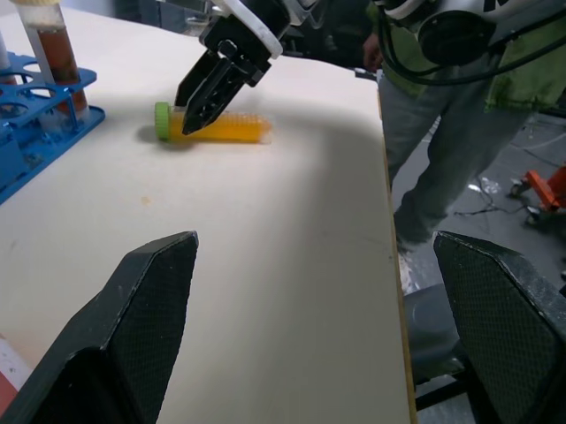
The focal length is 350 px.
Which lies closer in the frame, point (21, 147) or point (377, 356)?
point (377, 356)

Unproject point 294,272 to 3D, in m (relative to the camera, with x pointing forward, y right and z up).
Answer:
(0.232, 0.008, -0.040)

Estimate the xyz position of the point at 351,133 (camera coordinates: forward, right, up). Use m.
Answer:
(0.410, 0.081, 0.094)

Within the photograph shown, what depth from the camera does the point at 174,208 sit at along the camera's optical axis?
0.264 metres

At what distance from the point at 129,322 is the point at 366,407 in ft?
0.495

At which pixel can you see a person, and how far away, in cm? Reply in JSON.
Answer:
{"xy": [456, 146], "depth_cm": 84.3}

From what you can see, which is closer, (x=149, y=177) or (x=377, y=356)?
(x=377, y=356)

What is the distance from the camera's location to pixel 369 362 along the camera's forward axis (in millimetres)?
191

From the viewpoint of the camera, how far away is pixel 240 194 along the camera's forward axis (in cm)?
28.7

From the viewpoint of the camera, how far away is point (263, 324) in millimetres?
199

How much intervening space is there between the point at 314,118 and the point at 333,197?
0.157 meters

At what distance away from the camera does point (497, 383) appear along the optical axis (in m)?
0.072

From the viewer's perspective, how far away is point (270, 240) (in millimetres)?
252

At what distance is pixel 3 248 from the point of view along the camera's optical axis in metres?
0.212

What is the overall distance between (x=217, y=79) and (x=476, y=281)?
26.7 cm

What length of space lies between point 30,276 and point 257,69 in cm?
22.8

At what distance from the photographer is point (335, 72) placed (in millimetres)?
596

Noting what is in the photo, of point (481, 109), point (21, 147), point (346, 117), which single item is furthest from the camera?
point (481, 109)
